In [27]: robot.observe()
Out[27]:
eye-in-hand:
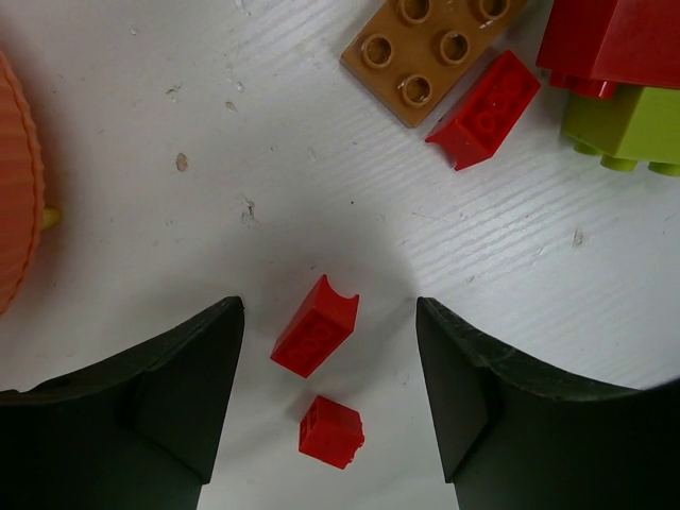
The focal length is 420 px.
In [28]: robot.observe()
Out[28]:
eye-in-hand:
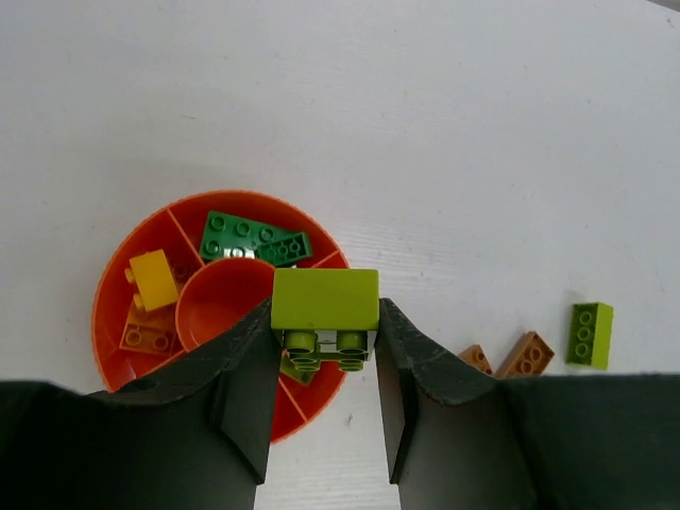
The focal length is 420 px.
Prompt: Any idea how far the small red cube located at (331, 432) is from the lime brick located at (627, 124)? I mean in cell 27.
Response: Taking depth into account, the small red cube located at (331, 432) and the lime brick located at (627, 124) are 135 millimetres apart.

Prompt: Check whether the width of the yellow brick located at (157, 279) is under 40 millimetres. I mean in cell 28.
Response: Yes

